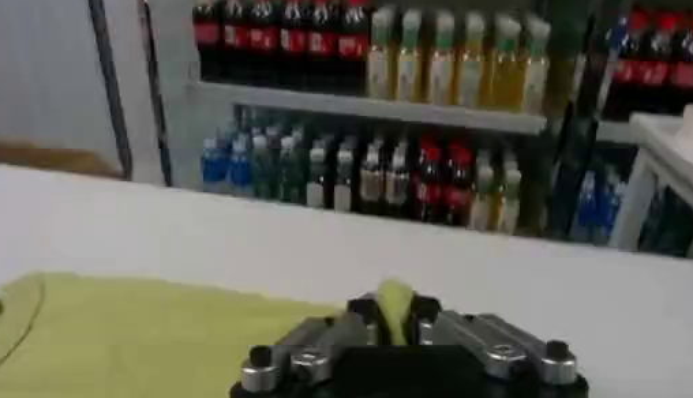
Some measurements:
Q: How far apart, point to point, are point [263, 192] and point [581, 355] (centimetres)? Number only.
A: 100.4
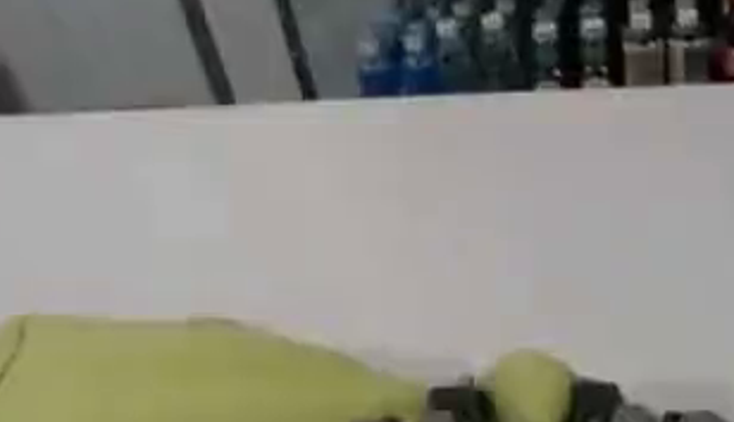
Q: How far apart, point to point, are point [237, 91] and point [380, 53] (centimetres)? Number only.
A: 96.2
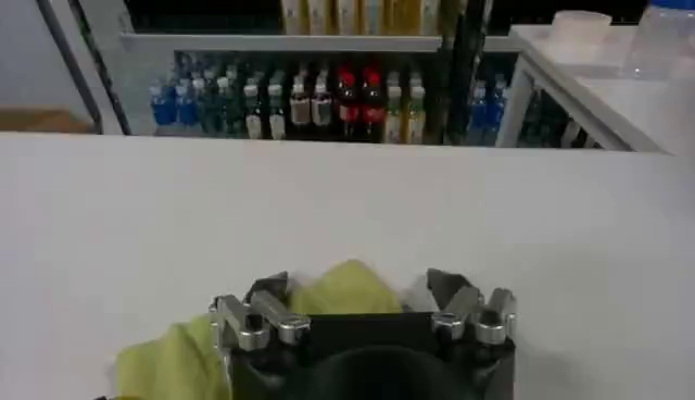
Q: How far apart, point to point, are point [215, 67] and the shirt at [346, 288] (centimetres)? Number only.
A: 108.6
